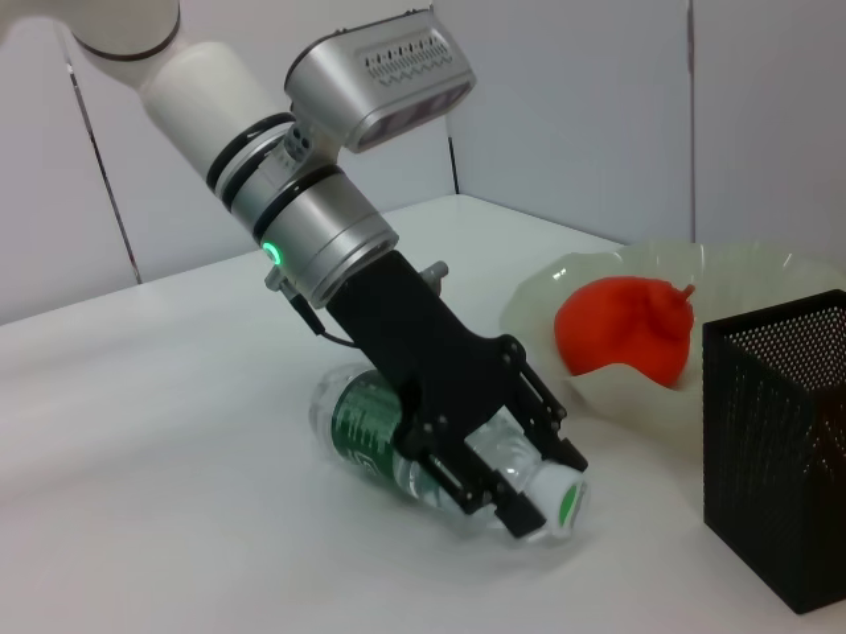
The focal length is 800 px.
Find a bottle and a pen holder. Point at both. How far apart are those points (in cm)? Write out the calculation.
Bottle: at (357, 410), depth ≈ 45.7 cm
Pen holder: at (797, 501), depth ≈ 32.5 cm
Offset across the image ≈ 19.1 cm
Depth offset = 45.7 - 32.5 = 13.2 cm
Total distance = sqrt(offset across the image^2 + depth offset^2) = sqrt(19.1^2 + 13.2^2) = 23.2 cm
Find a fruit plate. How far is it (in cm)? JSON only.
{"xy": [738, 278], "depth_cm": 58.4}
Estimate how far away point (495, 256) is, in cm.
80.7
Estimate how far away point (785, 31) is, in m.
0.553
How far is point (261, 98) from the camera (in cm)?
40.7
